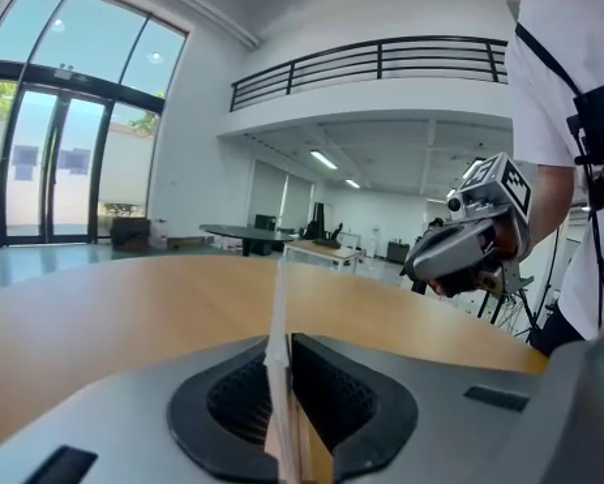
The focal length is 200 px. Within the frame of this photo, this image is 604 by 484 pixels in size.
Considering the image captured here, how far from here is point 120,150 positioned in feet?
7.09

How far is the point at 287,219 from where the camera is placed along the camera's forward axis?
5.47 meters

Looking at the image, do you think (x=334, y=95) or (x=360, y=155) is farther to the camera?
(x=360, y=155)

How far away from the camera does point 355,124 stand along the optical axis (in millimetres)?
2744

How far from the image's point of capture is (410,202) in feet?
15.51

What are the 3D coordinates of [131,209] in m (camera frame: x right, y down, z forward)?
(-2.766, -0.537, 2.533)

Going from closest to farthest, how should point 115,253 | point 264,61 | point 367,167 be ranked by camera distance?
point 115,253 → point 264,61 → point 367,167

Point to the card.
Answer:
[278,368]

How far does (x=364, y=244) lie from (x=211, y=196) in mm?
3927

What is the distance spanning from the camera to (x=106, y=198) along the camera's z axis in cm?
216.1

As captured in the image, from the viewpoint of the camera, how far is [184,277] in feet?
1.17

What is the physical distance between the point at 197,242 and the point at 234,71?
3.57 m

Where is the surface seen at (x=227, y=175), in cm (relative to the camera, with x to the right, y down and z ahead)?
(-150.3, -136.8, 373.9)

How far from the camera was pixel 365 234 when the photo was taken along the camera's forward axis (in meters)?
5.26

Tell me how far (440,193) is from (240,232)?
550.4cm

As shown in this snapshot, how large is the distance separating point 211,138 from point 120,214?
2.11 m

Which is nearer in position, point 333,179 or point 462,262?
point 462,262

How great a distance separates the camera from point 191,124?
2834 millimetres
